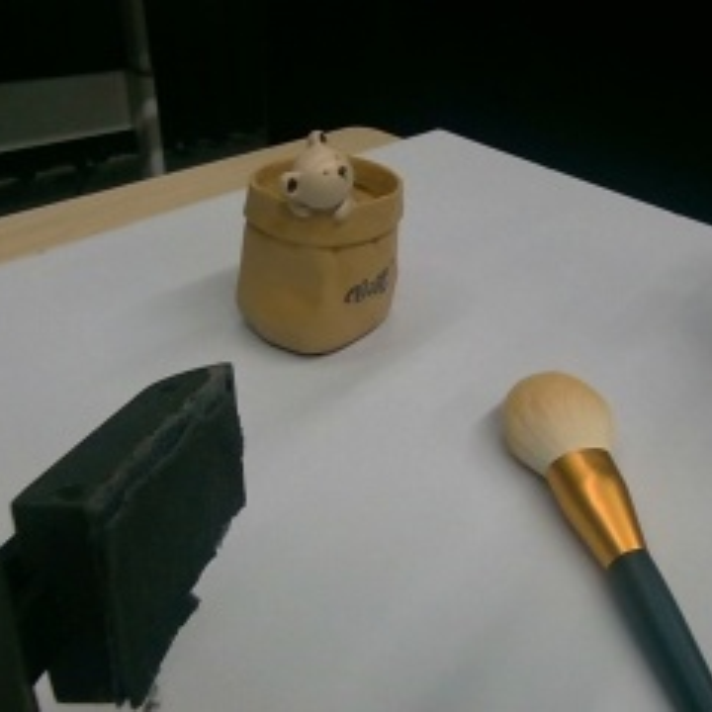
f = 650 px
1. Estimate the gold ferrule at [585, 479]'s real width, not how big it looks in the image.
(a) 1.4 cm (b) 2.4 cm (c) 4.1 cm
b
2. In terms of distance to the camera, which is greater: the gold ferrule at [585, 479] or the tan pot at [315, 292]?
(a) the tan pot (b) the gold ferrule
a
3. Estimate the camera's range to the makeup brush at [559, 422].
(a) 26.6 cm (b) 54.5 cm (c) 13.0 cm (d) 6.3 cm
a
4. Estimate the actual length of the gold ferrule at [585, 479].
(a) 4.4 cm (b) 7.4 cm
a
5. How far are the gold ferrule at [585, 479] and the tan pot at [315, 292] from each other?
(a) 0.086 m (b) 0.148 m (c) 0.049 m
b
